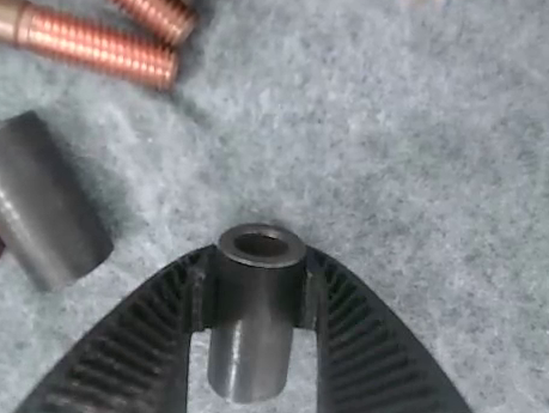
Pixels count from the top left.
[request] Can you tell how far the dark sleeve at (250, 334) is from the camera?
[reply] Roughly 0.114 metres.
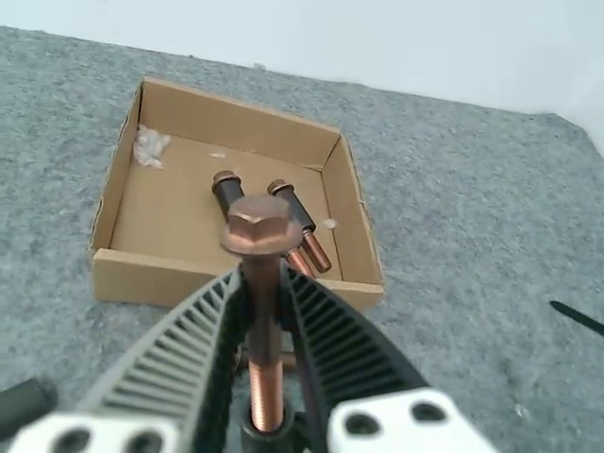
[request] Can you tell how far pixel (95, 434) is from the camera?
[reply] Roughly 0.068 metres.
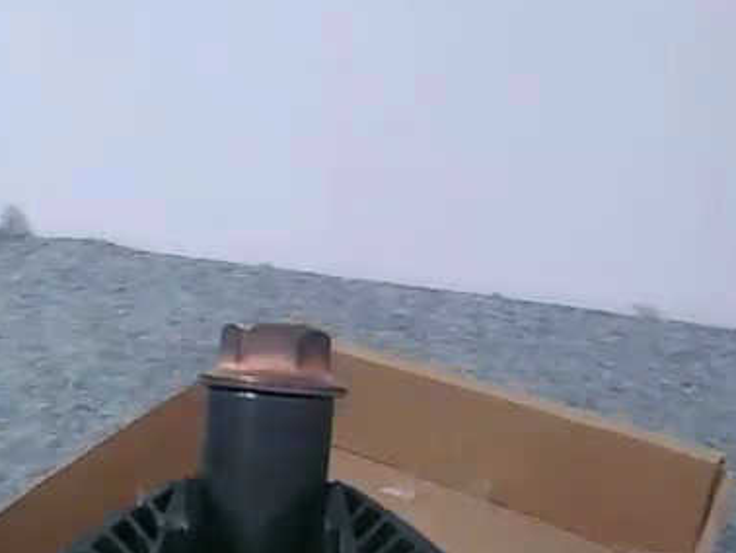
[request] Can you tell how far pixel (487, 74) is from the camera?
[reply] Roughly 0.381 metres.
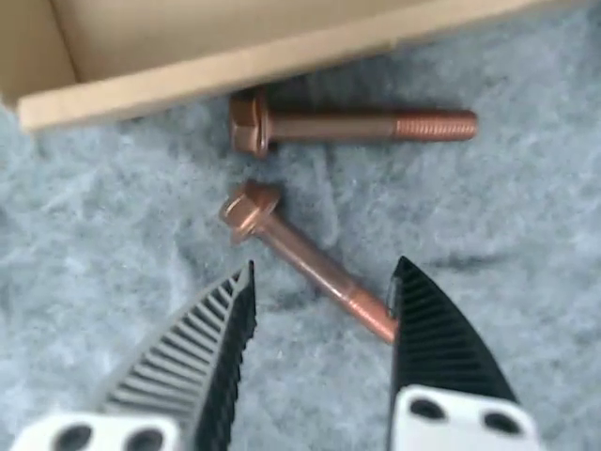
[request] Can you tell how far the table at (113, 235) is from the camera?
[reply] Roughly 0.139 metres.
